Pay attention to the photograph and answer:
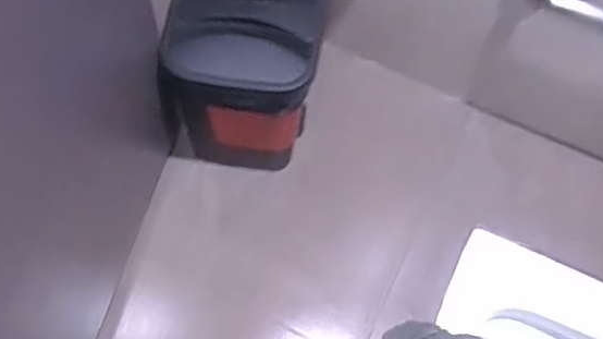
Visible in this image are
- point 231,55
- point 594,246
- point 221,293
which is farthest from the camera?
point 594,246

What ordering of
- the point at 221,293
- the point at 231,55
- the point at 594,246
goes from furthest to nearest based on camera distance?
the point at 594,246
the point at 221,293
the point at 231,55

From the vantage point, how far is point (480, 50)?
1.227 metres

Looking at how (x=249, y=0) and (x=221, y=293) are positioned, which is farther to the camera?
(x=221, y=293)

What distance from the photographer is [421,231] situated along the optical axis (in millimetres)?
1244

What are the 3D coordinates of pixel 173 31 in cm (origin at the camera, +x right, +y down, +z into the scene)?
(-20.5, -22.0, 100.2)

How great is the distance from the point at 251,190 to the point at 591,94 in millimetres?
645

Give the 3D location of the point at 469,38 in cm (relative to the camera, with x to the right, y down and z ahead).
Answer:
(31.6, -24.7, 123.0)

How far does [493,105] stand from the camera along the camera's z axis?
127.6 centimetres

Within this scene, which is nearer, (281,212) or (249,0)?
(249,0)

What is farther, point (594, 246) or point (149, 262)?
point (594, 246)

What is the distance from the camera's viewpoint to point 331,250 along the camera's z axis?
1.222 m

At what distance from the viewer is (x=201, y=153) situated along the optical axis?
4.128 ft

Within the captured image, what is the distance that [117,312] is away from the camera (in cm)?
114.4

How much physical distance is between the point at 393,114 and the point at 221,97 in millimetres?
419

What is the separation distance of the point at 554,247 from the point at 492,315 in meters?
0.215

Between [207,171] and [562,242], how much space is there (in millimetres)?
722

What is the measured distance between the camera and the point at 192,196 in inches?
48.15

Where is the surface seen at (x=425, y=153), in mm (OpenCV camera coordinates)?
(241, -32, 1275)

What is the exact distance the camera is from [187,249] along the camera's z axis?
119.1 centimetres

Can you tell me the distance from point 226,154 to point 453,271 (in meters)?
0.489

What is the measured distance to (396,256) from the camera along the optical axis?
122.4cm

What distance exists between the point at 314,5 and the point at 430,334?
60.6cm
